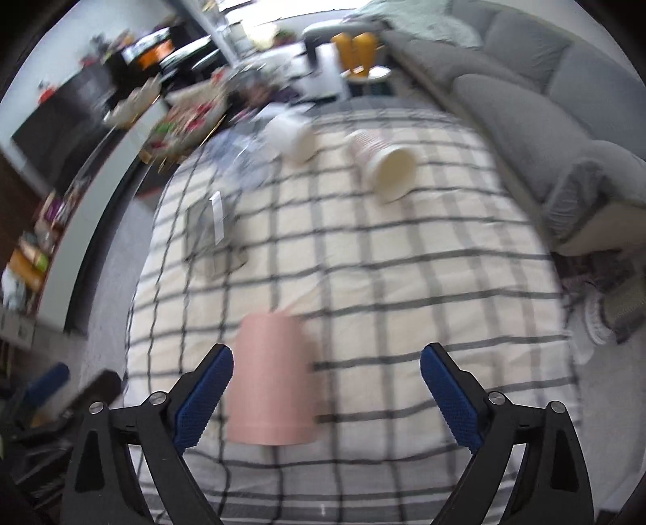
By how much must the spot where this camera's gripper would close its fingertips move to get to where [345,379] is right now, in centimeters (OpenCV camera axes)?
(1.7, 5.8, 9.0)

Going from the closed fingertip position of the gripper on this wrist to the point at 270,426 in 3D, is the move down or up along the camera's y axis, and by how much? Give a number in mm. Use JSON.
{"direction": "down", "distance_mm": 68}

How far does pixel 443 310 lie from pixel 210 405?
0.729 ft

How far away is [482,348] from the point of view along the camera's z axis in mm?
206

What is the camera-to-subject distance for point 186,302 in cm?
28.2

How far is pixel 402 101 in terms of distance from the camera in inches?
15.61

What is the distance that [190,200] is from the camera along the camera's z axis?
0.367 metres

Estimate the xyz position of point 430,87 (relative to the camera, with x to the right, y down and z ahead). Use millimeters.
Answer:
(593, -1092, 1019)

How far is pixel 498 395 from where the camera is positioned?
6.4cm

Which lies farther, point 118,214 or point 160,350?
point 118,214

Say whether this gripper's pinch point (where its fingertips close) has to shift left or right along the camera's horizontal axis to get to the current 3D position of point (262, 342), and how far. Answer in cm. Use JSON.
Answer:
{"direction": "left", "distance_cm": 5.2}

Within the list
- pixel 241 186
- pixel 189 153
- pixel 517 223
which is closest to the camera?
pixel 517 223

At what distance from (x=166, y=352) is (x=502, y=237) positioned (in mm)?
444

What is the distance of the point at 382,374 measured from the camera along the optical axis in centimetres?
21.5

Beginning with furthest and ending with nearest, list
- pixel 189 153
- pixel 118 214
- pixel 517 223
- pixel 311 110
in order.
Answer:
pixel 118 214 → pixel 189 153 → pixel 311 110 → pixel 517 223

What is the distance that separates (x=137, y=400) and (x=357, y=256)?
1.138 feet

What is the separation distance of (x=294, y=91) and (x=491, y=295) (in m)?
0.805

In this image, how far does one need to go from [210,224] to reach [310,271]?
171mm

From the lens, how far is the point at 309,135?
31.4cm

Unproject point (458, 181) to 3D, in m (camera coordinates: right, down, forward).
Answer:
(0.185, -0.135, 0.294)

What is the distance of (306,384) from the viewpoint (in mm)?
186

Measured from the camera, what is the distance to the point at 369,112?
0.388 meters

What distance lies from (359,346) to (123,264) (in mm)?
1426

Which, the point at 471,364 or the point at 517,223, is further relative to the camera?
the point at 517,223

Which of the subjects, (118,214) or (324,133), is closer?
(324,133)

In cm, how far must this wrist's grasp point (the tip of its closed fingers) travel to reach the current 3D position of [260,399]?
7.8

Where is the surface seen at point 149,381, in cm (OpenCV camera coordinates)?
(-23.1, 13.5, 24.3)
